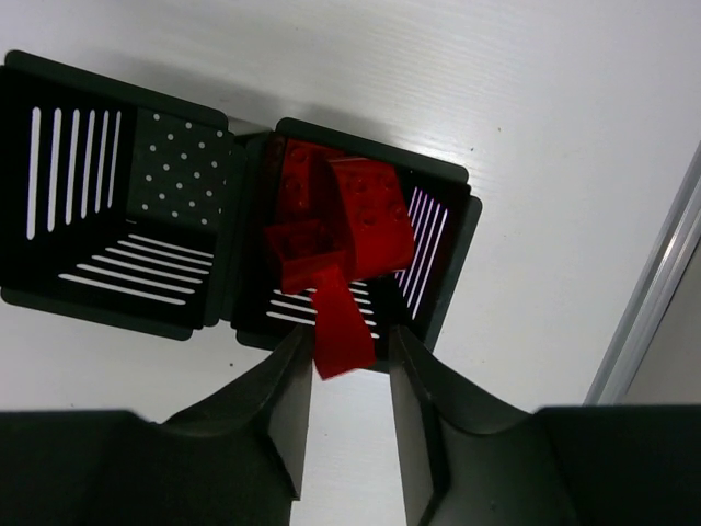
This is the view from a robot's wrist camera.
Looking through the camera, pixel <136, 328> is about 16 centimeters away.
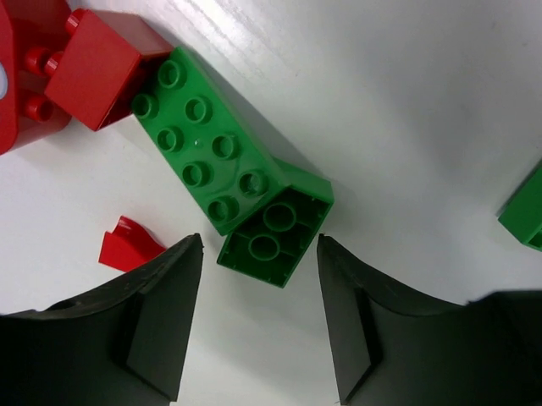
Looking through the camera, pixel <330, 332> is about 12 centimeters away.
